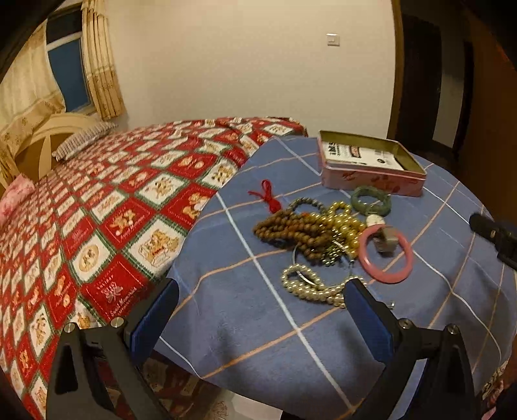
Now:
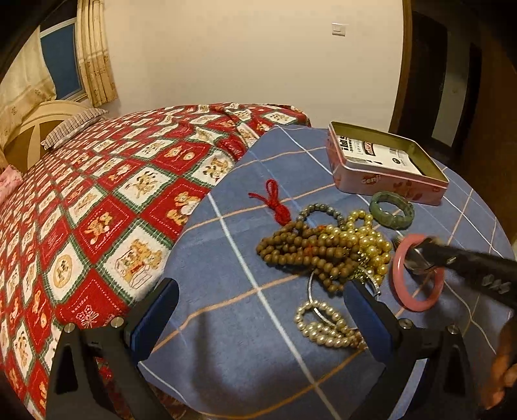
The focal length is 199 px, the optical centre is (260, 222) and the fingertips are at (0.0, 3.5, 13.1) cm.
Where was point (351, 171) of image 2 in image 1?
[332, 170]
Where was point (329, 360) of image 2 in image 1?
[309, 311]
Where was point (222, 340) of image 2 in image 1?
[224, 293]
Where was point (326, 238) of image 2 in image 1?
[306, 219]
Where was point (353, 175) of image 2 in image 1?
[334, 174]
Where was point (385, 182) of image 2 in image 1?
[363, 177]
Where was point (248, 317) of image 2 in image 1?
[245, 277]
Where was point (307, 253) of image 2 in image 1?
[290, 230]
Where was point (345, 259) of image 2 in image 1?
[321, 234]
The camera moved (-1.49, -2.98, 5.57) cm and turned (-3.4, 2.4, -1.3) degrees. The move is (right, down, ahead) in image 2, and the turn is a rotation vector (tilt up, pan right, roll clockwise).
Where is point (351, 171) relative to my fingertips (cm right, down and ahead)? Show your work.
Match in image 1: (332, 170)
Lens distortion: too large to triangulate
Depth by eye ≈ 22.8 cm
Right of the camera ≈ 11.5 cm
Down from the camera ≈ -6.5 cm
Offset = (right, down, depth) − fingertips = (11.5, -6.5, 22.8) − (0.0, 3.5, 13.1) = (11.5, -10.0, 9.7) cm
Would closing now pinch that exact spot? no
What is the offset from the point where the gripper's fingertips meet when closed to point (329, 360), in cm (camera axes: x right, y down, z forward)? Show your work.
Match in image 1: (309, 311)
Lens distortion: too large to triangulate
Depth by eye ≈ 11.4 cm
Right of the camera ≈ 5.0 cm
Down from the camera ≈ 10.2 cm
Offset = (right, down, depth) − fingertips = (5.0, 10.2, 11.4) − (0.0, 3.5, 13.1) = (5.0, 6.7, -1.7) cm
Would closing now pinch that exact spot? no
